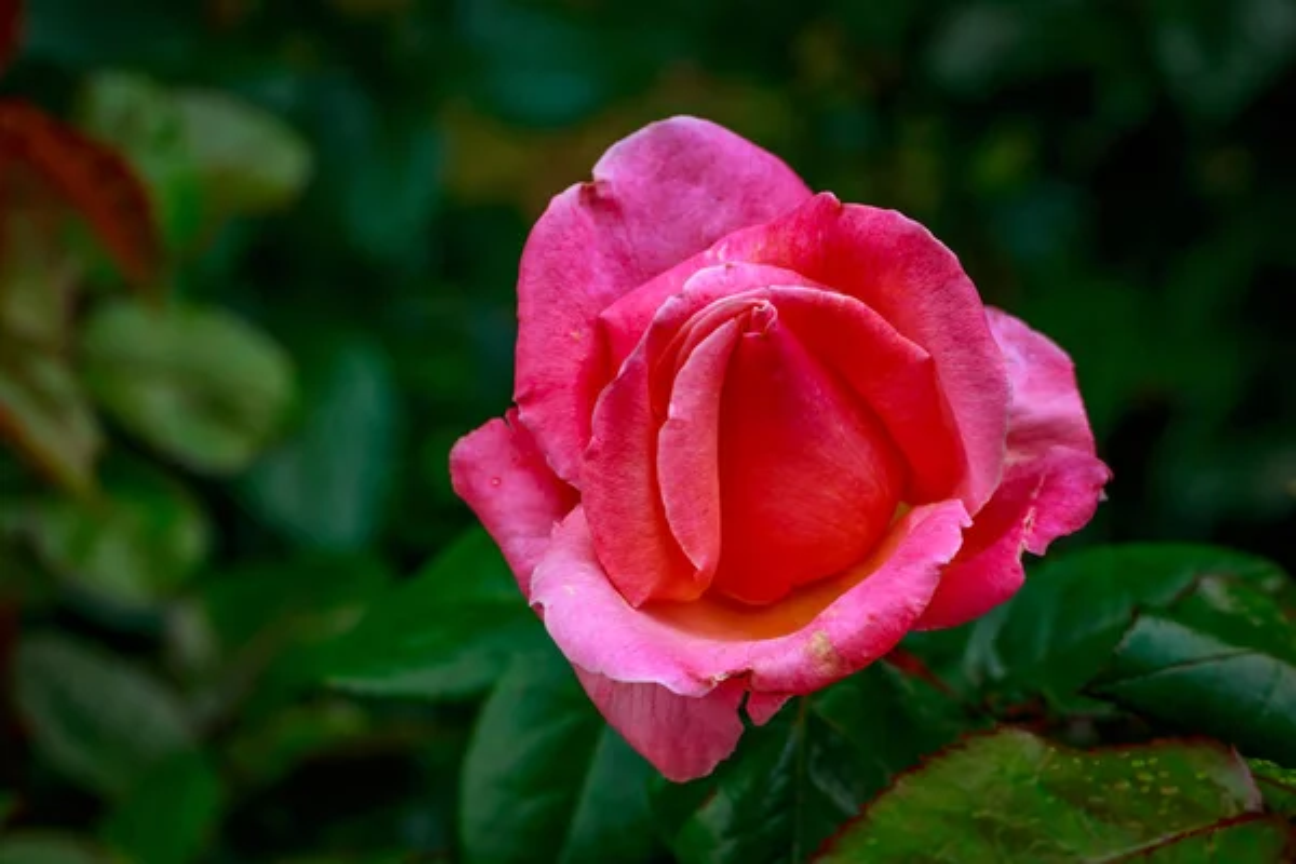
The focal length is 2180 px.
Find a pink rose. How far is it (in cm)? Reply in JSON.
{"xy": [761, 441], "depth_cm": 28.8}
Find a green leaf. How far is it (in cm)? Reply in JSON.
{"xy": [1094, 610], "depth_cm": 34.0}
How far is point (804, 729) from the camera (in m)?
0.32
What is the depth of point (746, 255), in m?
0.29
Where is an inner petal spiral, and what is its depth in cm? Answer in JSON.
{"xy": [795, 467], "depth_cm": 28.9}
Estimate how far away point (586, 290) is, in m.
0.30
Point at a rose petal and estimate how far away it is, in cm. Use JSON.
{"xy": [744, 631], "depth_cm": 28.8}
